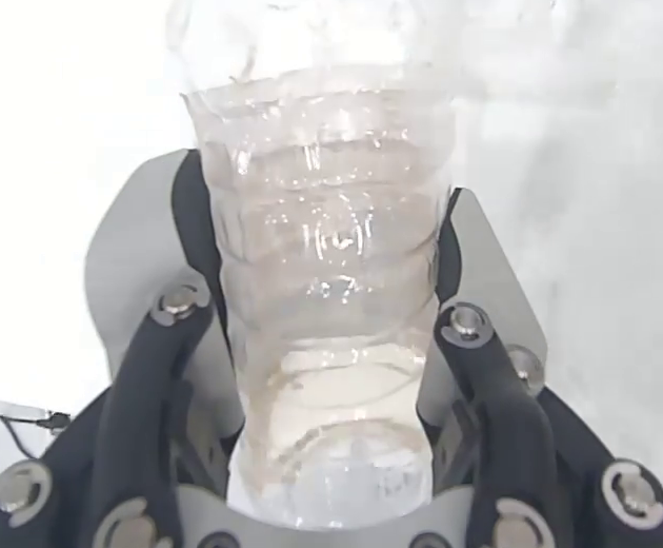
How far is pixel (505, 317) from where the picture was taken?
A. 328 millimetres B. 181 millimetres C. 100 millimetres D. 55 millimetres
C
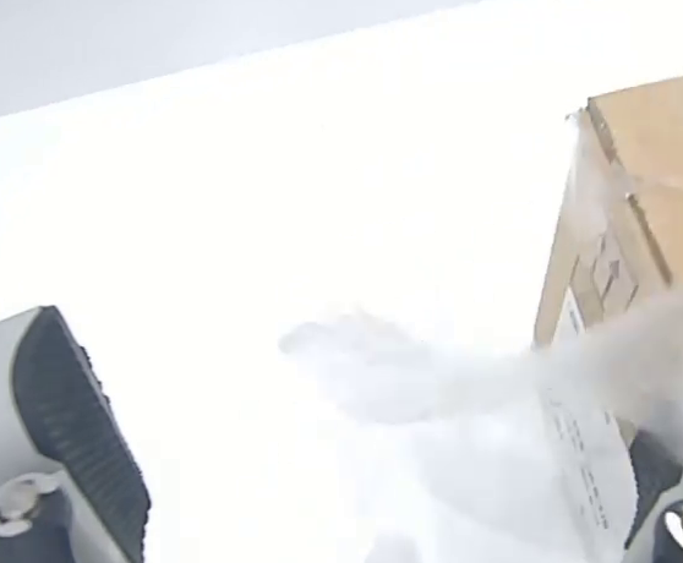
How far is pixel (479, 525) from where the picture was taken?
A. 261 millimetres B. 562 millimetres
A
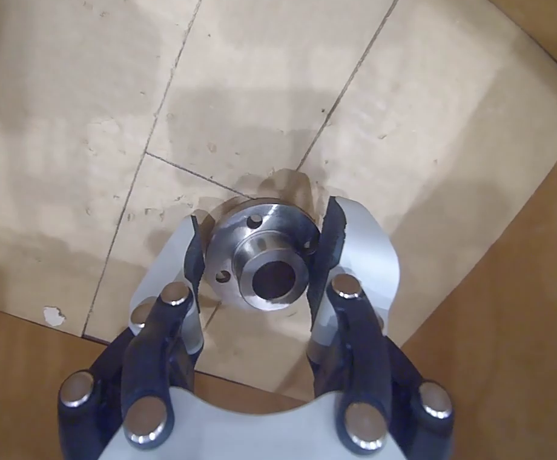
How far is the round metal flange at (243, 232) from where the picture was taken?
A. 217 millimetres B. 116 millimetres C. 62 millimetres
B
